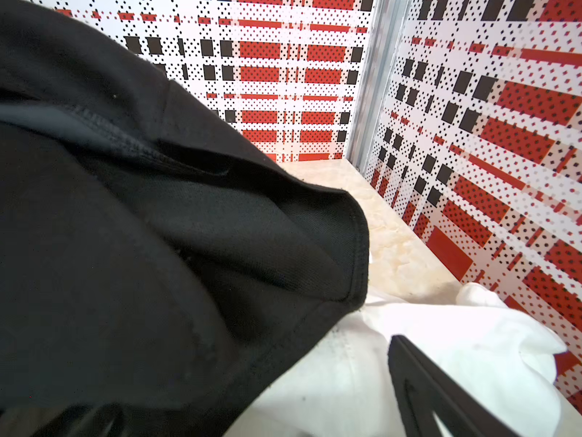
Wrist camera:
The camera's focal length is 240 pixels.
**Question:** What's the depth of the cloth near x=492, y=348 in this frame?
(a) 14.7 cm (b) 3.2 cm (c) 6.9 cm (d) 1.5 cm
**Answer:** (a)

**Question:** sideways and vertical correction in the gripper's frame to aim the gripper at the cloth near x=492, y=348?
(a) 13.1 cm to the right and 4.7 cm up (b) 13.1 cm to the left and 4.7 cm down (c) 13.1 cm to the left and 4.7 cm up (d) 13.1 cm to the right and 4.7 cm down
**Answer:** (d)

